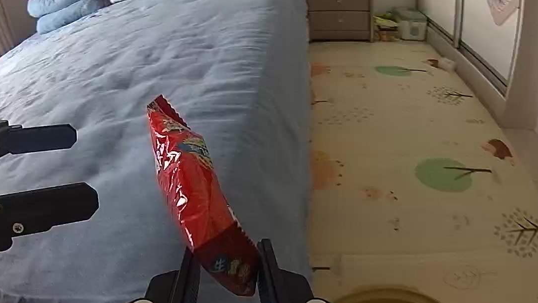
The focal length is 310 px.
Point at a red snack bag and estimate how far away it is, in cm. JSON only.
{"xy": [192, 183], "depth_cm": 10.6}
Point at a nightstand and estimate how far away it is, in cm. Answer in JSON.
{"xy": [339, 6], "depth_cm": 152.4}
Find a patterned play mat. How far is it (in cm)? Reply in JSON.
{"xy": [426, 148], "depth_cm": 88.3}
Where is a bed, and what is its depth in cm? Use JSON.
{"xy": [202, 48], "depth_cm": 44.3}
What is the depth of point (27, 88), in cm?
56.1
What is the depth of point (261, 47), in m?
0.424
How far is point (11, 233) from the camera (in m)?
0.100
